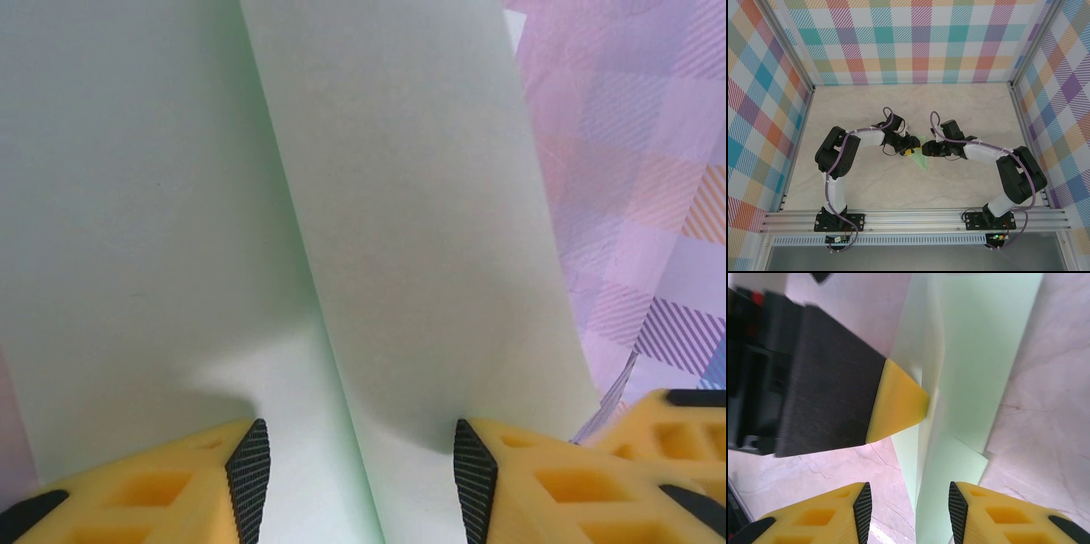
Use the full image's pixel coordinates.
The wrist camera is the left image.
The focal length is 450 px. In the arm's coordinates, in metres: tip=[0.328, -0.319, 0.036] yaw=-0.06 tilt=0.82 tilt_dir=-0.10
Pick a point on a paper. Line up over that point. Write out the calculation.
Paper: pixel (397, 226)
Going straight down, the gripper lands at: (306, 403)
Error right in the image ≈ 0.017 m
Error up in the image ≈ 0.042 m
Image right, in the arm's axes = (cos(yaw), sin(yaw)) = (cos(-0.06), sin(-0.06)) = (0.998, -0.060)
Image up, in the arm's axes = (-sin(yaw), cos(yaw)) = (0.060, 0.998)
Move = error right × image right + error up × image up = 0.017 × (0.998, -0.060) + 0.042 × (0.060, 0.998) = (0.019, 0.041) m
New position = tip + move = (0.328, -0.319) + (0.019, 0.041) = (0.347, -0.278) m
Distance to move = √(0.019² + 0.041²) = 0.045 m
Lined up before moving (within 0.02 m)? 0.045 ≥ 0.02, so no
